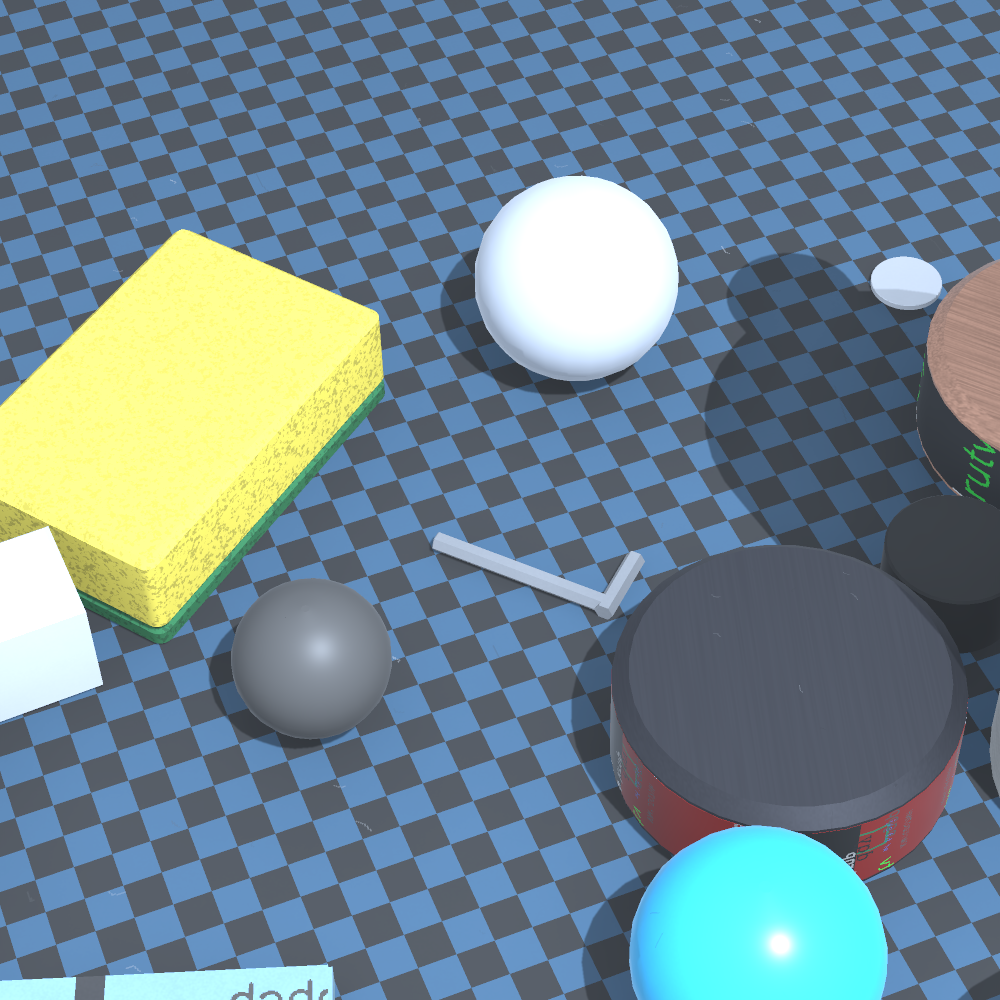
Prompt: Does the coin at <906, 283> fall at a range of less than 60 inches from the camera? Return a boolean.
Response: true

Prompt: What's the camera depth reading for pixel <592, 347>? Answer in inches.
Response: 26.2

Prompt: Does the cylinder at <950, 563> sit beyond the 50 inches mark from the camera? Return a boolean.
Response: false

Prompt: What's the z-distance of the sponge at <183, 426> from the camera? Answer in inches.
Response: 25.3

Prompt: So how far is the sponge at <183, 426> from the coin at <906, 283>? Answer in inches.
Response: 8.6

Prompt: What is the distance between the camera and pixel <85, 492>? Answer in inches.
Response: 24.8

